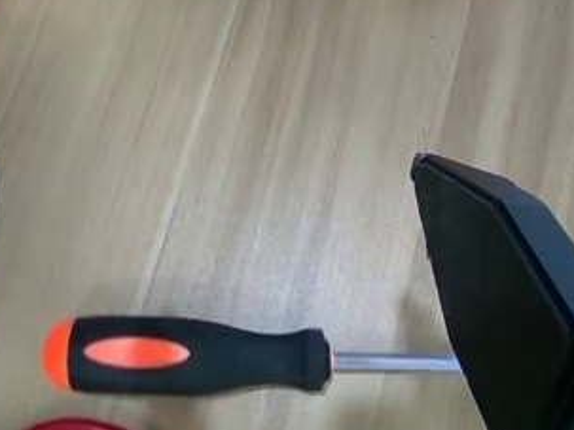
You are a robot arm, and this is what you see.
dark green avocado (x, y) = not in frame
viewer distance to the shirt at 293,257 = shirt not found
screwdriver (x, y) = 188,355
